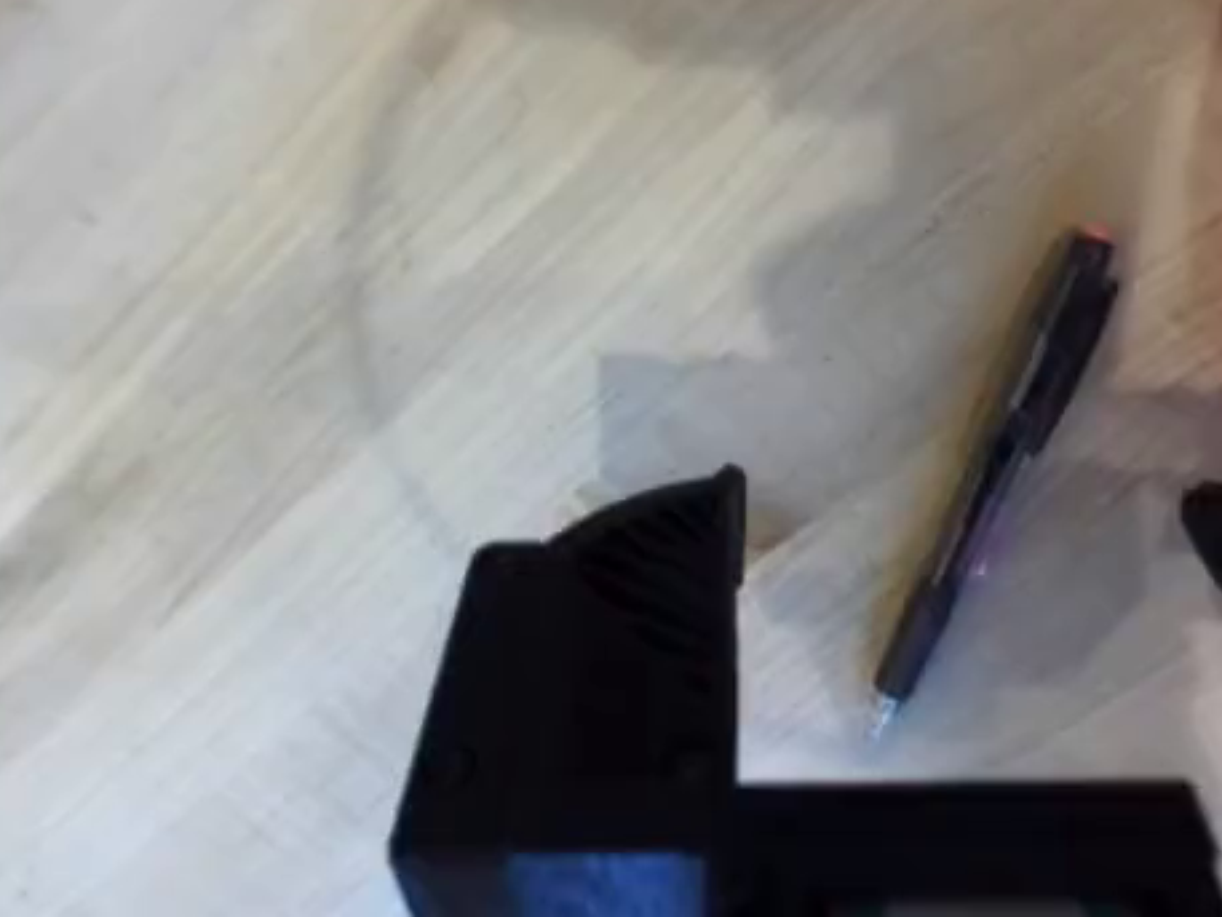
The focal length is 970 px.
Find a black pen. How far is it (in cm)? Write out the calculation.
Location: (998, 479)
Endpoints: (900, 707), (1100, 237)
Span in the image = sqrt((1100 - 900)^2 + (707 - 237)^2) = 511 px
Physical span ≈ 12.8 cm
Depth = focal length * physical span / span in the image = 970 * 12.8 / 511 = 24.3 cm
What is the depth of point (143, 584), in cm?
27.2
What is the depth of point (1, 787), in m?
0.293
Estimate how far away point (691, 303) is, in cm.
24.4
